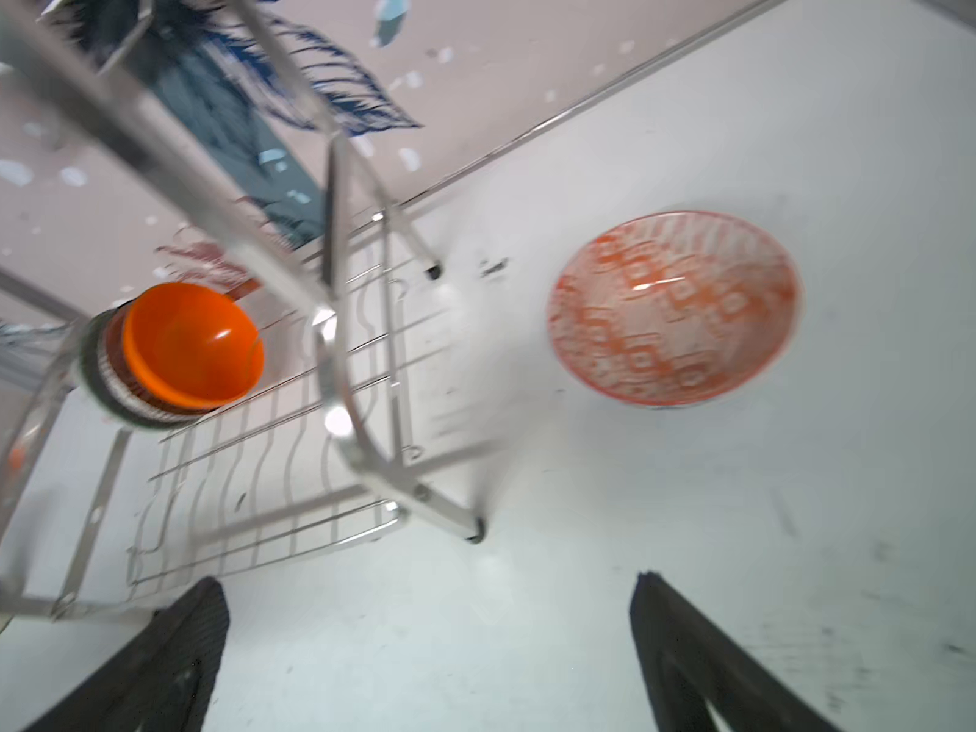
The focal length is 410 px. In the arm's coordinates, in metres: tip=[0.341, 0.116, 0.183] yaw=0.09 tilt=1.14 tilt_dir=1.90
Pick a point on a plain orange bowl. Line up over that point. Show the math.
Plain orange bowl: pixel (193, 349)
Spot straight below the gripper: (573, 634)
Error right in the picture ≈ -0.282 m
Error up in the picture ≈ 0.214 m
Picture right, in the arm's axes = (cos(yaw), sin(yaw)) = (cos(0.09), sin(0.09)) = (0.996, 0.090)
Picture up, in the arm's axes = (-sin(yaw), cos(yaw)) = (-0.090, 0.996)
Move = error right · picture right + error up · picture up = -0.282 · (0.996, 0.090) + 0.214 · (-0.090, 0.996) = (-0.300, 0.188) m
Target = tip + move = (0.341, 0.116) + (-0.300, 0.188) = (0.041, 0.304) m
Distance to move = √((-0.300)² + 0.188²) = 0.354 m
Lined up to begin with (within 0.02 m)? 0.354 ≥ 0.02, so no
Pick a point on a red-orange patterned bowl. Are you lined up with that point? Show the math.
Red-orange patterned bowl: pixel (677, 296)
Spot straight below the gripper: (573, 634)
Error right in the picture ≈ 0.104 m
Error up in the picture ≈ 0.168 m
Picture right, in the arm's axes = (cos(yaw), sin(yaw)) = (cos(0.09), sin(0.09)) = (0.996, 0.090)
Picture up, in the arm's axes = (-sin(yaw), cos(yaw)) = (-0.090, 0.996)
Move = error right · picture right + error up · picture up = 0.104 · (0.996, 0.090) + 0.168 · (-0.090, 0.996) = (0.088, 0.177) m
Target = tip + move = (0.341, 0.116) + (0.088, 0.177) = (0.429, 0.293) m
Distance to move = √(0.088² + 0.177²) = 0.198 m
Lined up (within 0.02 m)? 0.198 ≥ 0.02, so no
